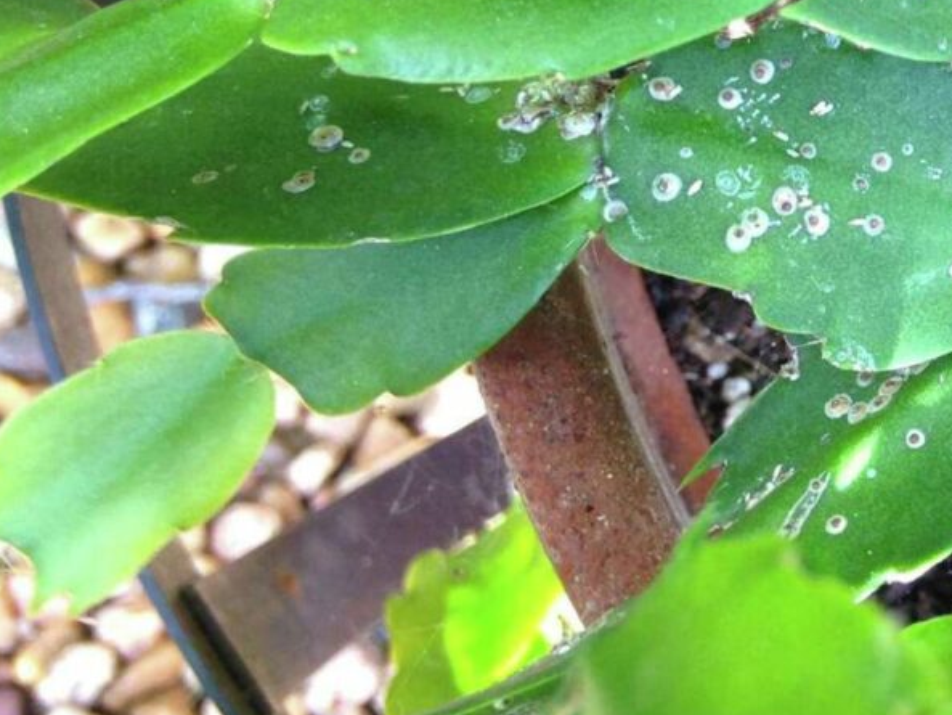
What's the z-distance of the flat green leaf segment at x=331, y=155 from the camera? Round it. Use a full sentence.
The flat green leaf segment at x=331, y=155 sits 0.19 metres from the camera.
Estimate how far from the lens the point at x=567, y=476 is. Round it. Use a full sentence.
The point at x=567, y=476 lies at roughly 0.22 metres from the camera.
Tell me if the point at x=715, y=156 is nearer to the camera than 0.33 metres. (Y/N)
Y
